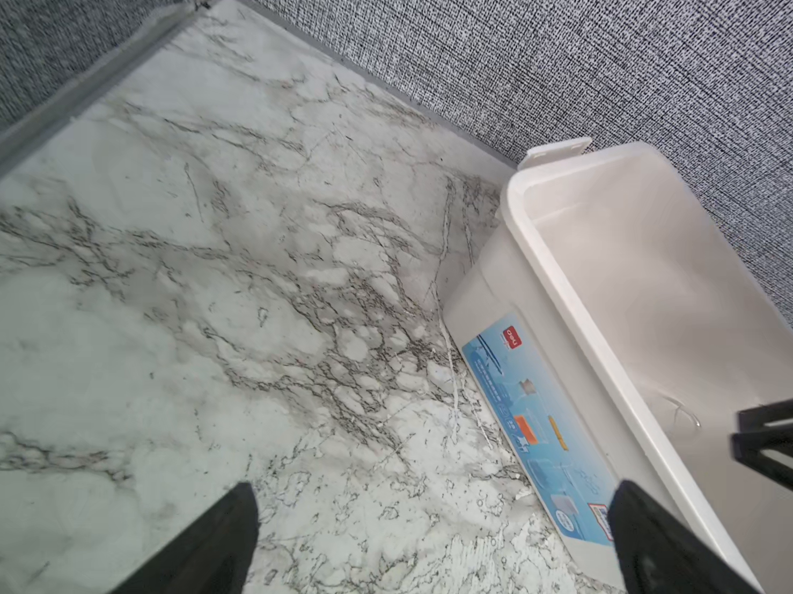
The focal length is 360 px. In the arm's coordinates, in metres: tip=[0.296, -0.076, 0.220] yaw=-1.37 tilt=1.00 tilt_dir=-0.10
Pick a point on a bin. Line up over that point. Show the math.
Bin: at (560, 279)
Going straight down, the gripper lands at: (308, 498)
Gap right in the image ≈ 0.110 m
Gap up in the image ≈ 0.111 m
Image right, in the arm's axes = (cos(yaw), sin(yaw)) = (cos(-1.37), sin(-1.37)) = (0.199, -0.980)
Image up, in the arm's axes = (-sin(yaw), cos(yaw)) = (0.980, 0.199)
Move = gap right × image right + gap up × image up = 0.110 × (0.199, -0.980) + 0.111 × (0.980, 0.199) = (0.131, -0.086) m
Target = tip + move = (0.296, -0.076) + (0.131, -0.086) = (0.427, -0.162) m
Length of the move = √(0.131² + (-0.086)²) = 0.157 m
Already lined up (within 0.02 m)? 0.157 ≥ 0.02, so no
